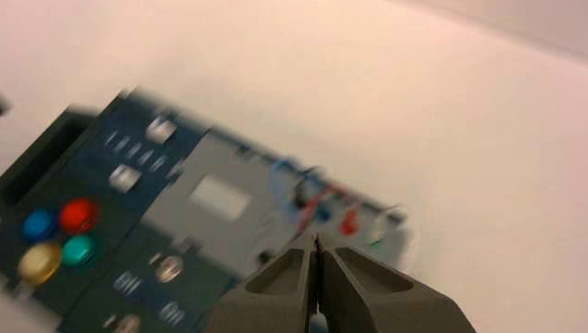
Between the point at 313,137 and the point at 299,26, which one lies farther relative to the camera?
the point at 299,26

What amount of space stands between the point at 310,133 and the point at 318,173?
99mm

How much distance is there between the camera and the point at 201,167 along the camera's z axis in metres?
0.360

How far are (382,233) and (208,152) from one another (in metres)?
0.172

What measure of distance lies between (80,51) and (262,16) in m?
0.254

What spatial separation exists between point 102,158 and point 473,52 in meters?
0.428

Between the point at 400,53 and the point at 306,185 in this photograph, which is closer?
the point at 306,185

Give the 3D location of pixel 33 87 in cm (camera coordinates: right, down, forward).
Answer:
(-34.3, -10.4, 52.0)

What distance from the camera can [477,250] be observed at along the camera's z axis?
14.10 inches

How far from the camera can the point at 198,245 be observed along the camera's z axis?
326 millimetres

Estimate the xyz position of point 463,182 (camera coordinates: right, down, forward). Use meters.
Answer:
(0.169, 0.016, 0.392)

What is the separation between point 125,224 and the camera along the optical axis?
33.9cm

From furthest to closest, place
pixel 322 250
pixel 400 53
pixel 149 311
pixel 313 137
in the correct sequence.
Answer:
pixel 400 53
pixel 313 137
pixel 149 311
pixel 322 250

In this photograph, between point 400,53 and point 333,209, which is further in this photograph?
point 400,53

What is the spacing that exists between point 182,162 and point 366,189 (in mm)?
181

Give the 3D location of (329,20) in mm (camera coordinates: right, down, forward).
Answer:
(47, -190, 518)

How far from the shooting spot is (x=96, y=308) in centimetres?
30.7

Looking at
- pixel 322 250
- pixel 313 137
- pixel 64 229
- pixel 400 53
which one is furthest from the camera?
pixel 400 53

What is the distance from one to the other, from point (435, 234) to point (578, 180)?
15.6 cm

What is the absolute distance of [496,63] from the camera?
0.462 metres

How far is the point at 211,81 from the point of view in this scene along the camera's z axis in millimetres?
487

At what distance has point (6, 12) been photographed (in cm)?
59.1

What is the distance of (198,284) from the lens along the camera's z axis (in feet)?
1.018
